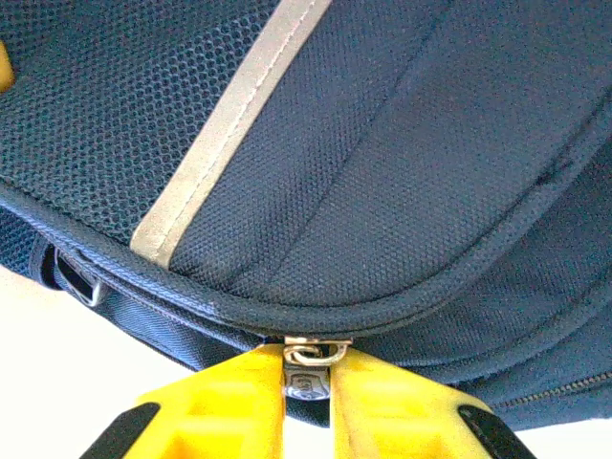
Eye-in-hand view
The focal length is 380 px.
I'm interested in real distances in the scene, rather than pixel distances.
How much is the distance from the spot at pixel x=186, y=64 to the spot at pixel x=47, y=362? -> ~209 millimetres
Given 140 millimetres, is the spot at pixel x=328, y=182 nearer the camera than that? -> yes
I want to know how far the spot at pixel x=404, y=194 is from the spot at pixel x=328, y=182. -> ~17 millimetres
In this image, is the spot at pixel x=302, y=156 over 200 millimetres away from the camera? -> no
